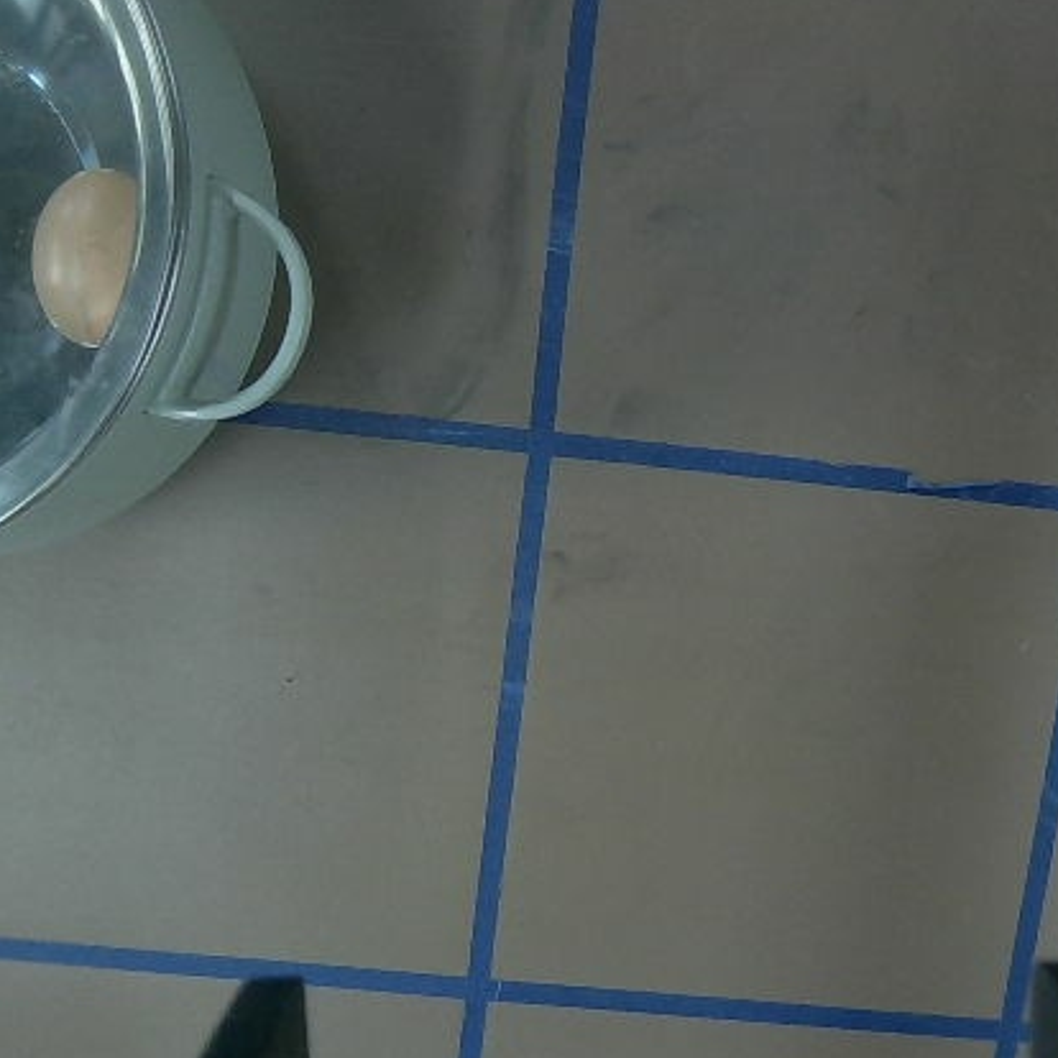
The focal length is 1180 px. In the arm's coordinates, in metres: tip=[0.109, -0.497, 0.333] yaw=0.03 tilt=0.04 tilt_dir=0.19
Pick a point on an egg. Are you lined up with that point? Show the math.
Egg: pixel (85, 236)
Spot straight below the gripper: (572, 627)
Gap right in the image: about -0.163 m
Gap up in the image: about 0.147 m
Image right, in the arm's axes = (cos(yaw), sin(yaw)) = (cos(0.03), sin(0.03)) = (1.000, 0.030)
Image up, in the arm's axes = (-sin(yaw), cos(yaw)) = (-0.030, 1.000)
Move = gap right * image right + gap up * image up = -0.163 * (1.000, 0.030) + 0.147 * (-0.030, 1.000) = (-0.167, 0.142) m
New position = tip + move = (0.109, -0.497) + (-0.167, 0.142) = (-0.058, -0.355) m
Length of the move = sqrt((-0.167)^2 + 0.142^2) = 0.219 m
Lined up (within 0.02 m)? 0.219 >= 0.02, so no
